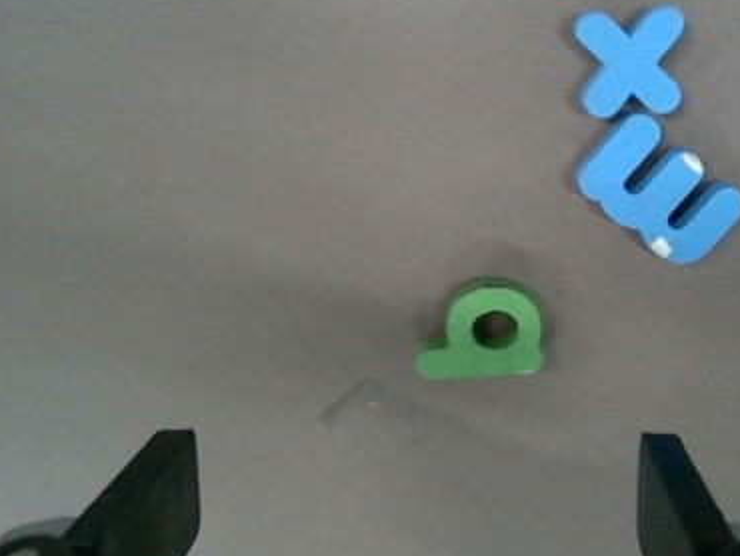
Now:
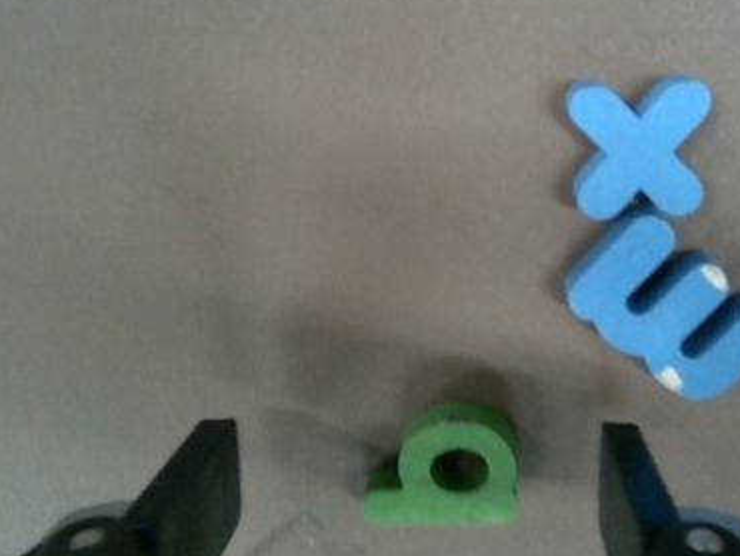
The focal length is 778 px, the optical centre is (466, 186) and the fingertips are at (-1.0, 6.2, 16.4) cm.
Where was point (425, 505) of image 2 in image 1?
[468, 360]
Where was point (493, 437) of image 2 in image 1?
[521, 299]
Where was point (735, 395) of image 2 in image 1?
[712, 257]
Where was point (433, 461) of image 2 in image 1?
[473, 322]
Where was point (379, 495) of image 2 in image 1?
[430, 353]
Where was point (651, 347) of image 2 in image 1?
[644, 220]
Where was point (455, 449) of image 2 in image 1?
[491, 310]
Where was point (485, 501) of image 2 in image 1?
[516, 356]
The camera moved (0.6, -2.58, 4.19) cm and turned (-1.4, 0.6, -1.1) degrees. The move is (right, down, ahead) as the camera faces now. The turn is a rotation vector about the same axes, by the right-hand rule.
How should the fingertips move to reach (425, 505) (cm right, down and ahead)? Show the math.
Match in image 1: (468, 360)
Lens distortion: small
Without the rotation = (468, 360) rotated by (1.4, -0.6, 1.1) degrees = (457, 340)
Shift in y = 340 - 505 = -165 px
Pixels from centre = 340 - 186 = 154 px
Depth = (focal length * move down - pixels from centre * move ahead) / shift = (778 * (-2.58) - 154 * 4.19) / (-165) = (-2007.24 - 645.26) / (-165) = -2652.5 / (-165) = 16.1 cm
Right of the camera = (x - centre x) * depth / focal length = (425 - 466) * 16.1 / 778 = -0.8 cm
Down from the camera = (y - centre y) * depth / focal length = (505 - 186) * 16.1 / 778 = 6.6 cm
Offset = (right, down, depth) - fingertips = (-0.8, 6.6, 16.1) - (-1.0, 6.2, 16.4) = (0.2, 0.4, -0.3) cm
Would the fingertips close on that exact spot? yes
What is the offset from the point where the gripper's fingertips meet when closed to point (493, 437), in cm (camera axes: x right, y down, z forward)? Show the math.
Match in image 1: (521, 299)
Lens distortion: small
Without the rotation = (521, 299) rotated by (1.4, -0.6, 1.1) degrees = (511, 281)
Shift in y = 281 - 437 = -156 px
Pixels from centre = 281 - 186 = 95 px
Depth = (focal length * move down - pixels from centre * move ahead) / shift = (778 * (-2.58) - 95 * 4.19) / (-156) = (-2007.24 - 398.05) / (-156) = -2405.29 / (-156) = 15.4 cm
Right of the camera = (x - centre x) * depth / focal length = (493 - 466) * 15.4 / 778 = 0.5 cm
Down from the camera = (y - centre y) * depth / focal length = (437 - 186) * 15.4 / 778 = 5.0 cm
Offset = (right, down, depth) - fingertips = (0.5, 5.0, 15.4) - (-1.0, 6.2, 16.4) = (1.5, -1.2, -1.0) cm
Would the fingertips close on that exact spot? maybe
